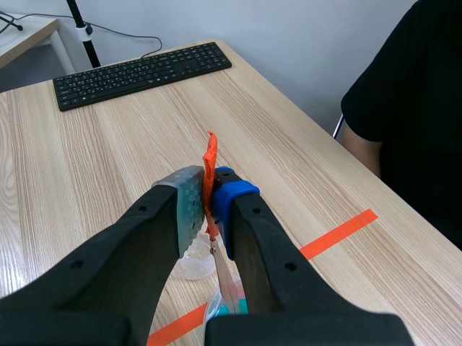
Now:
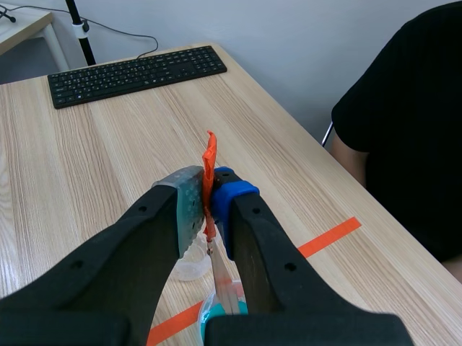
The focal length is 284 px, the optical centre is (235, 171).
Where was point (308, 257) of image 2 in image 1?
[322, 253]
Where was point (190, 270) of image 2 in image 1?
[197, 268]
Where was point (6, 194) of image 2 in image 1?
[13, 196]
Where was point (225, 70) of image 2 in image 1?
[230, 65]
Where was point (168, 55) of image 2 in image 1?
[172, 54]
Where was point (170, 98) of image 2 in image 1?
[175, 96]
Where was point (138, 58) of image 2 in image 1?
[142, 57]
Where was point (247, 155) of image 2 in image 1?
[254, 149]
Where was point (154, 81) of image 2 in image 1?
[158, 79]
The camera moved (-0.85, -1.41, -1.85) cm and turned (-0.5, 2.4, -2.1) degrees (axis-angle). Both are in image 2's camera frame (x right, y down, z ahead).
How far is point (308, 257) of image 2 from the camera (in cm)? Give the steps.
In image 1: (322, 253)
Lens distortion: small
With the camera's turn undone = (322, 253) rotated by (0.5, -2.4, 2.1) degrees = (306, 252)
Parallax in y = 252 - 257 = -5 px, too small to triangulate
Depth ≈ 44.7 cm
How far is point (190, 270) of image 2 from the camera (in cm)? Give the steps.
In image 1: (197, 268)
Lens distortion: small
With the camera's turn undone = (197, 268) rotated by (0.5, -2.4, 2.1) degrees = (181, 264)
Parallax in x = 181 - 190 = -9 px, too small to triangulate
Depth ≈ 42.0 cm
